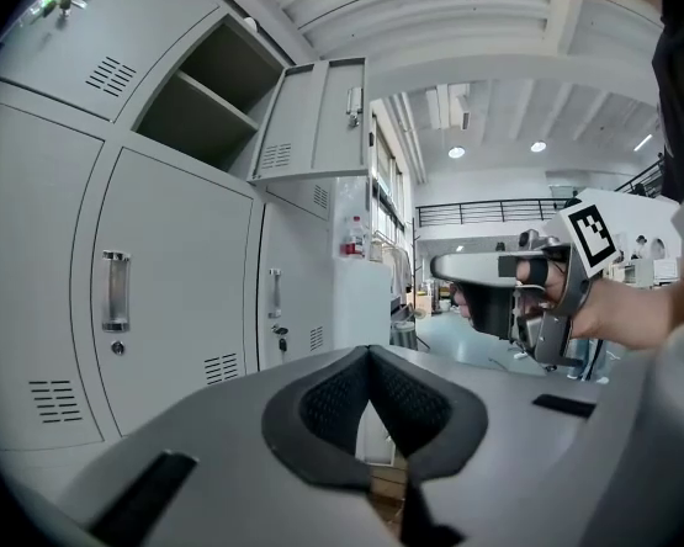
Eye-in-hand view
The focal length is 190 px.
| dist the open door at (317,118) to point (472,163) | 23 ft |
| the open door at (317,118) range from camera | 1 ft |
| measured depth of point (512,189) | 14 ft |
| estimated depth of point (472,163) | 16 ft |
| point (335,121) range from camera | 1 ft |
| far object point (398,230) vs point (311,164) | point (398,230) |
